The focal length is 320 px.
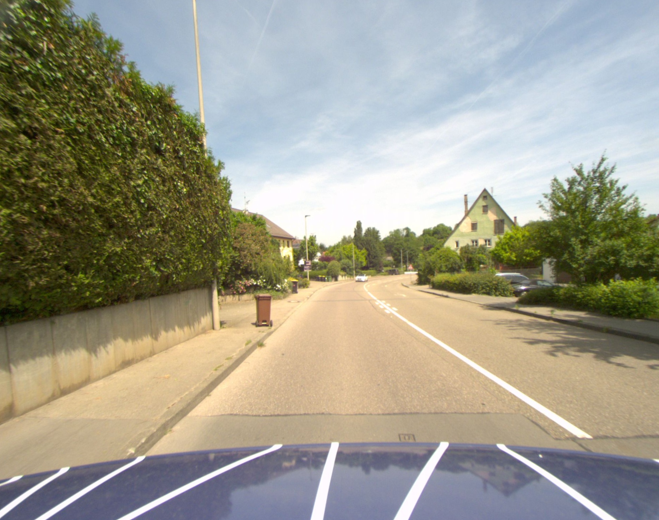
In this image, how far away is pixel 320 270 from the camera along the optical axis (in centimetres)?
6150

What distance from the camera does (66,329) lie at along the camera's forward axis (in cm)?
394

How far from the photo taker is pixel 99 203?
4.01 metres

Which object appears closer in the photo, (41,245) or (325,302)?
(41,245)

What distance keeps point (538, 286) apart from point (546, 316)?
11.8 ft

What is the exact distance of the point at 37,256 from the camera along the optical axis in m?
3.26

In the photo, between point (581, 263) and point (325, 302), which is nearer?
point (581, 263)

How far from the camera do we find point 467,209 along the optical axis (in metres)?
44.9

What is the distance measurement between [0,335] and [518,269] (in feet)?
150

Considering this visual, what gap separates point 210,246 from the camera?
295 inches

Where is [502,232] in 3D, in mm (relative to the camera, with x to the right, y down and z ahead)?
(20423, -3110, 37949)

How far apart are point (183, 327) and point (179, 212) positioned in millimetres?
2571

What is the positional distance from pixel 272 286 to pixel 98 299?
16.9m

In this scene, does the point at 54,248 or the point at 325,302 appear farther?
the point at 325,302

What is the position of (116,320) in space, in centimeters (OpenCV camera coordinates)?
(-316, 91, 482)

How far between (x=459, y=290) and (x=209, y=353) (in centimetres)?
1772

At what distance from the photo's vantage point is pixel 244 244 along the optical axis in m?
21.1

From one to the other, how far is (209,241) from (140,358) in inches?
114

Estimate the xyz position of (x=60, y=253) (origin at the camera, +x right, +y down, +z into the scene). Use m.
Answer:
(-2.88, -0.06, 3.54)

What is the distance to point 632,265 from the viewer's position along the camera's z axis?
1027 centimetres

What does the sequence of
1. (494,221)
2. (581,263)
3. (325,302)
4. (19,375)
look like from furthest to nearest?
1. (494,221)
2. (325,302)
3. (581,263)
4. (19,375)

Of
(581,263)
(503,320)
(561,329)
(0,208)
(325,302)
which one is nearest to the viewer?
(0,208)

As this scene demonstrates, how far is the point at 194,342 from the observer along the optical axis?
732 cm
